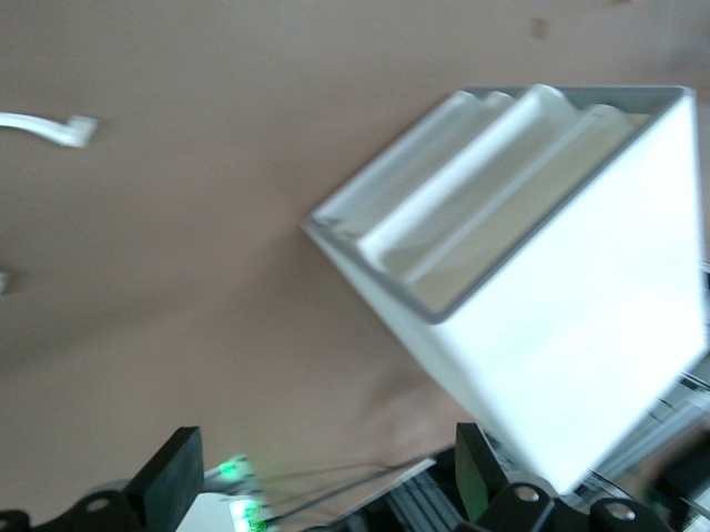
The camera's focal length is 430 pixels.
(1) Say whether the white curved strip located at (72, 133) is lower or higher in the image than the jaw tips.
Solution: higher
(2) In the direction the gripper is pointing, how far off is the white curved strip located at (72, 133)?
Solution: 243 millimeters
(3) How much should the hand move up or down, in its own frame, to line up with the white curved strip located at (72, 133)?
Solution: 168 millimeters up
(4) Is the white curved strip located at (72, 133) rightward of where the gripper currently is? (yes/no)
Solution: no
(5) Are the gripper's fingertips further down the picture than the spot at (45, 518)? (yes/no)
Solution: no
